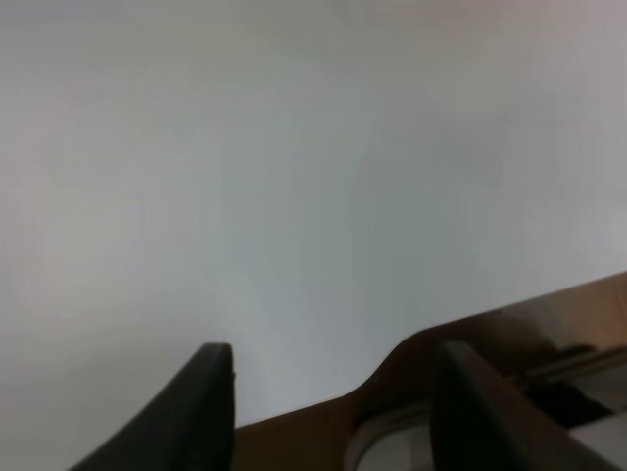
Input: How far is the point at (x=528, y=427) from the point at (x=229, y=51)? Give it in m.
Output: approximately 0.318 m
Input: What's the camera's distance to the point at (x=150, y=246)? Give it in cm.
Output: approximately 34.4 cm
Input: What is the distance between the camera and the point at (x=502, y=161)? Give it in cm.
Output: approximately 37.5 cm
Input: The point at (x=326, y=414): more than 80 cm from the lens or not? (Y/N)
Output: N
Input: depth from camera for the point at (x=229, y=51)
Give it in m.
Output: approximately 0.361 m
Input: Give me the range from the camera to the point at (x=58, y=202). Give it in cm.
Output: approximately 34.1 cm
